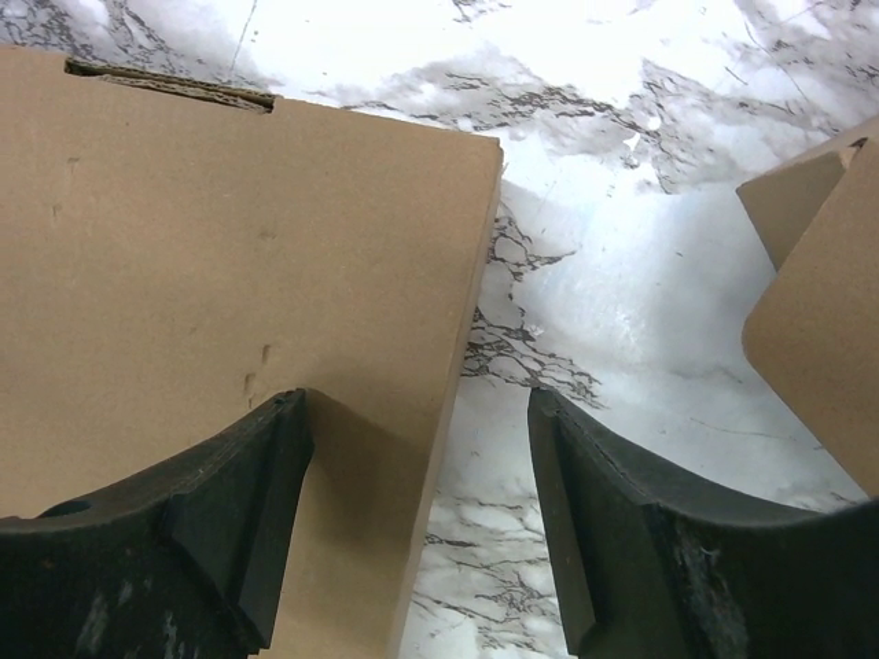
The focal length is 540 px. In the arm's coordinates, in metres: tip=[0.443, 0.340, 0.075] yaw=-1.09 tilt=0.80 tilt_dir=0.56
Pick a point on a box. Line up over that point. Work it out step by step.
Box: at (217, 247)
Going straight down, the gripper lands at: (422, 403)
Gap right in the image ≈ -0.056 m
Gap up in the image ≈ 0.044 m
Image right, in the arm's axes = (cos(yaw), sin(yaw)) = (cos(-1.09), sin(-1.09)) = (0.462, -0.887)
Image up, in the arm's axes = (-sin(yaw), cos(yaw)) = (0.887, 0.462)
Move = gap right * image right + gap up * image up = -0.056 * (0.462, -0.887) + 0.044 * (0.887, 0.462) = (0.013, 0.070) m
New position = tip + move = (0.443, 0.340) + (0.013, 0.070) = (0.456, 0.410) m
Length of the move = sqrt(0.013^2 + 0.070^2) = 0.071 m
Lined up already (within 0.02 m)? 0.071 >= 0.02, so no
